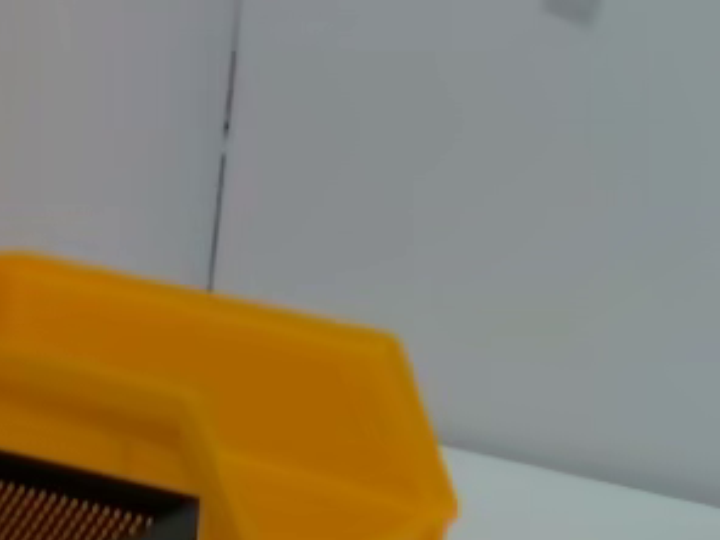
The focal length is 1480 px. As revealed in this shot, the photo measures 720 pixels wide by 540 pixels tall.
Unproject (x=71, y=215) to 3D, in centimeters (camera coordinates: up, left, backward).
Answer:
(2.8, 14.9, -77.6)

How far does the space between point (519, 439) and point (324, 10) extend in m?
0.276

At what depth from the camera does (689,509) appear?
0.795 metres

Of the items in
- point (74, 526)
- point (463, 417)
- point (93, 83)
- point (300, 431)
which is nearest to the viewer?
point (74, 526)

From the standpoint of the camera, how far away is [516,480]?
32.09 inches

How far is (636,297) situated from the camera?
2.738 ft

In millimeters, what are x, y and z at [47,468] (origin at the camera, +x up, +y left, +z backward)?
(-52, 82, -391)

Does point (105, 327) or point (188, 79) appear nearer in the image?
point (105, 327)

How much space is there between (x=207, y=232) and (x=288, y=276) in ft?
0.190

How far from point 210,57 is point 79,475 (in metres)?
0.526

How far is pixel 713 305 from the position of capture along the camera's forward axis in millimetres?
821

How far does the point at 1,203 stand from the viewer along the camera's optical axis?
71.8 centimetres

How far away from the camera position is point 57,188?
0.760 m

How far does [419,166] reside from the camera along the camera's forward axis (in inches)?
34.18

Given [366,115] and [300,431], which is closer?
[300,431]

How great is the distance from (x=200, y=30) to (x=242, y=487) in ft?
1.206

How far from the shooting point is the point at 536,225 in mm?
849

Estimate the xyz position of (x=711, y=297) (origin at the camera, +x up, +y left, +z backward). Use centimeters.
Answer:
(-1.6, -19.5, -82.1)

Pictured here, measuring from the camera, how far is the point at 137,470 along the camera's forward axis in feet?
1.479

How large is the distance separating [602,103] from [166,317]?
0.337 metres

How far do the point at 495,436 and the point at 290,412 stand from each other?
0.319 m

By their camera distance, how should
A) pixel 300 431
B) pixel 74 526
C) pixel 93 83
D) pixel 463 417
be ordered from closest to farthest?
pixel 74 526
pixel 300 431
pixel 93 83
pixel 463 417

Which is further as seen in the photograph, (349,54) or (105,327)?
(349,54)
